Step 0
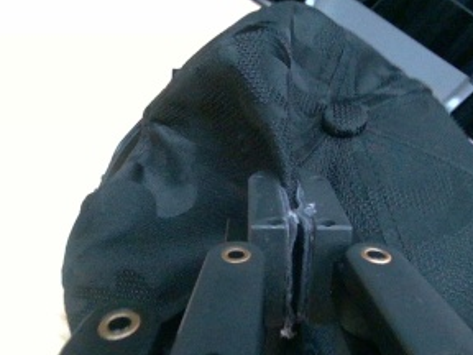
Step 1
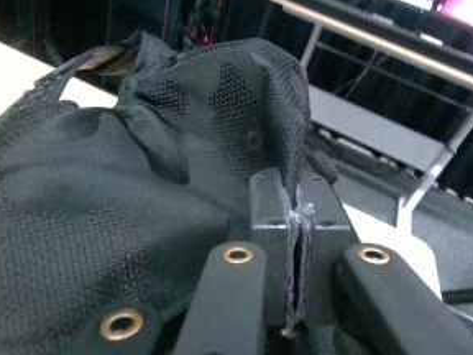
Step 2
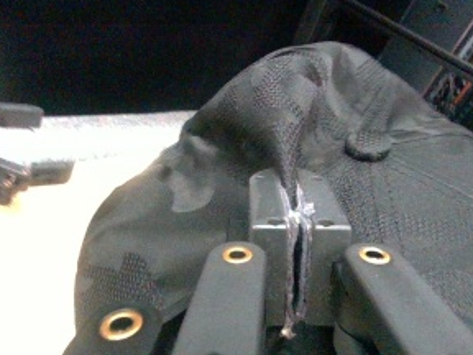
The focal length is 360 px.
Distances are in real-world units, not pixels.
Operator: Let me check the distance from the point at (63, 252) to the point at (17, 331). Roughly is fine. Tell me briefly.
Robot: It comes to 9 centimeters.
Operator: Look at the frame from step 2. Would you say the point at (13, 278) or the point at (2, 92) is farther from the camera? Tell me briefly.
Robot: I'd go with the point at (2, 92).
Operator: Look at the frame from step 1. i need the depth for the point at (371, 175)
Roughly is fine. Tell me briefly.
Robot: It's about 199 centimeters away.
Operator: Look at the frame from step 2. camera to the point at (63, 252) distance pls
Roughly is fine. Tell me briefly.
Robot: Approximately 36 centimeters.
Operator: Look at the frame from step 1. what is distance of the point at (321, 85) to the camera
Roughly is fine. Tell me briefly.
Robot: Its depth is about 188 centimeters.
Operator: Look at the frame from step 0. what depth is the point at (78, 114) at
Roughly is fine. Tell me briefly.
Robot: 22 centimeters or so.
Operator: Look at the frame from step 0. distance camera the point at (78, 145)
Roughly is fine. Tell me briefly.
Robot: The camera is 21 centimeters from the point at (78, 145).
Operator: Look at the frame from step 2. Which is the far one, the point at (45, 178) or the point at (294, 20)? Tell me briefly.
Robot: My answer is the point at (294, 20).
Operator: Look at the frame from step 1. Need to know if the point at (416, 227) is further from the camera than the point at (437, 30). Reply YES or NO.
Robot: YES
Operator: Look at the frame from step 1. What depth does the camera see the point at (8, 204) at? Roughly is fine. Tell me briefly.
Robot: The camera is 10 centimeters from the point at (8, 204).
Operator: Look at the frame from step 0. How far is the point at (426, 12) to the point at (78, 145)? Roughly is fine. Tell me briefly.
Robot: Close to 184 centimeters.
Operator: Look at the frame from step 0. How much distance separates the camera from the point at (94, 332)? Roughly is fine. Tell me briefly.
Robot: Roughly 6 centimeters.
